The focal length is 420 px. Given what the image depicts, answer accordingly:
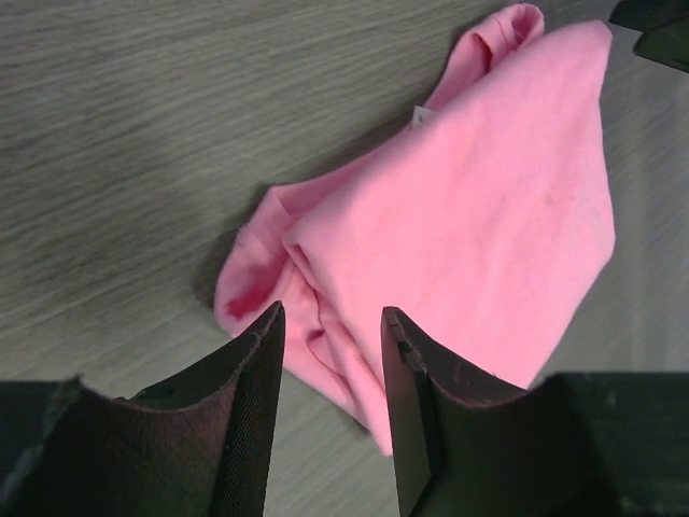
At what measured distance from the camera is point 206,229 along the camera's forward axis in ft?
0.59

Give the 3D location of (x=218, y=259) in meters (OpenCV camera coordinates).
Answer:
(-0.056, -0.001, 0.186)

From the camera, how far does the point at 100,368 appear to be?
16.8cm

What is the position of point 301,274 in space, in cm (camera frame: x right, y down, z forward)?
(-2.0, 0.6, 19.3)

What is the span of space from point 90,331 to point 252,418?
0.11 meters

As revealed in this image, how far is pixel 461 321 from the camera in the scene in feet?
0.80

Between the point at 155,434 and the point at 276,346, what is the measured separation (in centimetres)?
7.5

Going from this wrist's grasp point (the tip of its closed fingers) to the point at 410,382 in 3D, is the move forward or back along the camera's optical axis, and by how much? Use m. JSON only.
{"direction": "back", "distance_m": 0.063}

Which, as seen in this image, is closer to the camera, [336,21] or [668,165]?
[336,21]

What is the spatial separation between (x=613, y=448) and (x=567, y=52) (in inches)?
10.65

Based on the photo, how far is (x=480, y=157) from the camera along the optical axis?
222 millimetres

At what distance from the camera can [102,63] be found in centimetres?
14.9

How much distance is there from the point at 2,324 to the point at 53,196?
48 mm

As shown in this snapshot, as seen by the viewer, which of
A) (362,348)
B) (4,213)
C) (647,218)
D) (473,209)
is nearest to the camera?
(4,213)

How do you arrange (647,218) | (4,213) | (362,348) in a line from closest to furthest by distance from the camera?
1. (4,213)
2. (362,348)
3. (647,218)

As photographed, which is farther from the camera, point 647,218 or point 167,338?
point 647,218

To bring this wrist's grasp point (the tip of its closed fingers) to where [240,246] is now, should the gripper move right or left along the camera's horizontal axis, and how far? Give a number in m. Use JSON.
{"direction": "left", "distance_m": 0.043}

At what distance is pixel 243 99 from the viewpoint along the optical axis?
0.18 metres

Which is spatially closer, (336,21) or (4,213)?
(4,213)

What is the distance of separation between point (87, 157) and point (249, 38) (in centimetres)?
8.1

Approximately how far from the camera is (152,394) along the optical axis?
0.242 ft

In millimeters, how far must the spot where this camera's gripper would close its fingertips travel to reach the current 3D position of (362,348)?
62

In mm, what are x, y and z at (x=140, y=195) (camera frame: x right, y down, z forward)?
(-80, -26, 164)

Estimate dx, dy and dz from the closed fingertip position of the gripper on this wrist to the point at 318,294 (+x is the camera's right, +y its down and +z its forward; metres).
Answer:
(-0.010, -0.002, 0.050)

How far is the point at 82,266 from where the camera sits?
0.516 ft

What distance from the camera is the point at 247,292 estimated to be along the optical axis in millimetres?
188

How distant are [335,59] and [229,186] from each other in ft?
0.26
